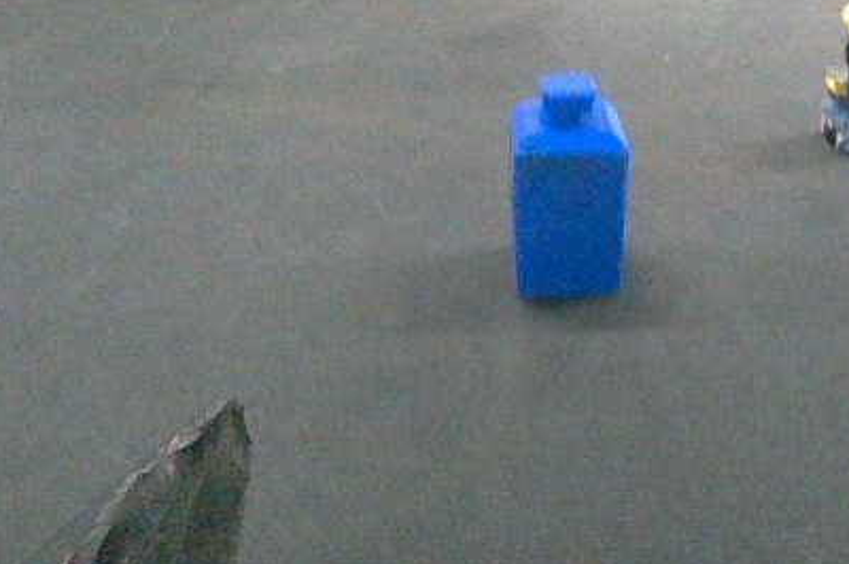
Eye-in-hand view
Query: Distance of the blue bin at (572,151) from the lens (centimetres)? Answer in a sentence.
Result: The distance between the camera and the blue bin at (572,151) comes out to 34.2 centimetres.
